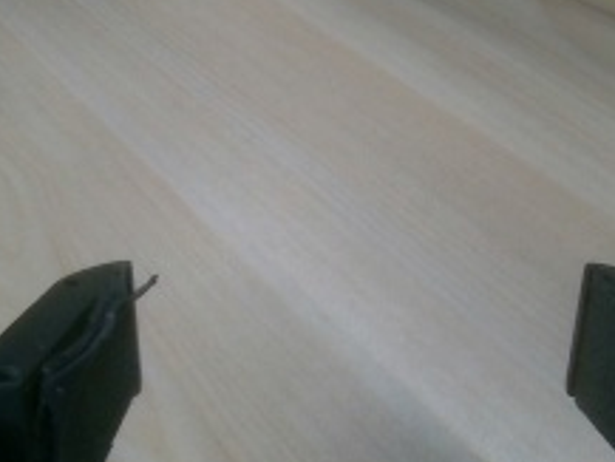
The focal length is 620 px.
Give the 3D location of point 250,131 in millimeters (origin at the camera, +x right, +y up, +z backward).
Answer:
(-18, 31, -198)

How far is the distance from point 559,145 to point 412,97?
47 millimetres

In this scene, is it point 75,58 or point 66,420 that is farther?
point 75,58

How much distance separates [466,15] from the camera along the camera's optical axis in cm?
22.0

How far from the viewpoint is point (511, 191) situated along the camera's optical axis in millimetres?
177

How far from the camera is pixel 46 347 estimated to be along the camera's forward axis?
0.070 meters

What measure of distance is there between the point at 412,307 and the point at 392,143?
2.21 inches

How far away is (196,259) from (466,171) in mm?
82

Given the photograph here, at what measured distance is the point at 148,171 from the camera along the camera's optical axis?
0.630 feet

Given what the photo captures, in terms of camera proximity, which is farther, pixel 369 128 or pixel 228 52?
pixel 228 52

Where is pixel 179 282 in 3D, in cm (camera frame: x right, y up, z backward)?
(-3.5, -1.4, -16.9)

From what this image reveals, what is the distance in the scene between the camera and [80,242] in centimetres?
17.9

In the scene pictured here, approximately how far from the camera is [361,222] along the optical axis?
0.573 feet

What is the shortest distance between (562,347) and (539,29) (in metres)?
0.117

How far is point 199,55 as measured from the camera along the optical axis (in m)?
0.220

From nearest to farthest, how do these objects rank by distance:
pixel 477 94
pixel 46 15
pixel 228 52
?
pixel 477 94
pixel 228 52
pixel 46 15

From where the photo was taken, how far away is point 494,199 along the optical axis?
0.176 meters

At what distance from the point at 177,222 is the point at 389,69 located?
88 millimetres

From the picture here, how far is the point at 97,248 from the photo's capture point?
177 millimetres

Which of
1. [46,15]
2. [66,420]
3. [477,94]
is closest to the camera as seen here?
[66,420]

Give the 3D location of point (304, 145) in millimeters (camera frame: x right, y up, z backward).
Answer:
(-1, 26, -193)

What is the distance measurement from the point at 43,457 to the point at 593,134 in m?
0.174
